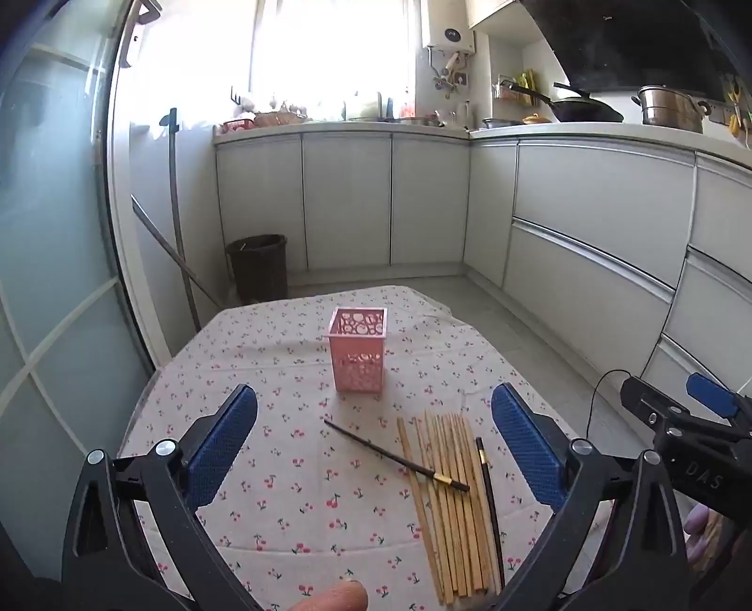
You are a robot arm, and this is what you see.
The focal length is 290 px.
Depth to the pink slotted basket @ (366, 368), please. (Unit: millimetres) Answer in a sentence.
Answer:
The distance from the camera to the pink slotted basket @ (366, 368) is 384 millimetres.
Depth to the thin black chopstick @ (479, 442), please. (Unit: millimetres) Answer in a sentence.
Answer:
The distance from the camera to the thin black chopstick @ (479, 442) is 313 millimetres.
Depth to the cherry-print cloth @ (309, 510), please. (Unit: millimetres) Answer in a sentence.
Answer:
The distance from the camera to the cherry-print cloth @ (309, 510) is 239 millimetres.
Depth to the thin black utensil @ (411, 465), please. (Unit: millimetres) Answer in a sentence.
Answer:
The distance from the camera to the thin black utensil @ (411, 465) is 287 millimetres.
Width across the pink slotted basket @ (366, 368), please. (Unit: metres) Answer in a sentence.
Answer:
The true width of the pink slotted basket @ (366, 368) is 0.07 metres.
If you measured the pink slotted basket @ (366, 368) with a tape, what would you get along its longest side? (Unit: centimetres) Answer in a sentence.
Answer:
The estimate for the length of the pink slotted basket @ (366, 368) is 12 centimetres.
